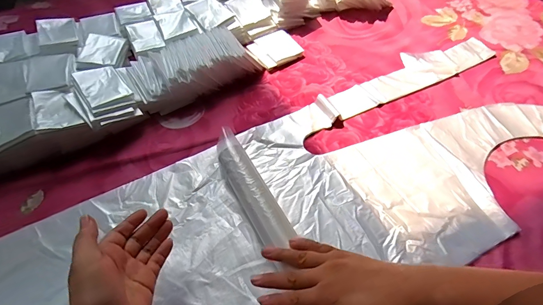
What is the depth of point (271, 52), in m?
0.606
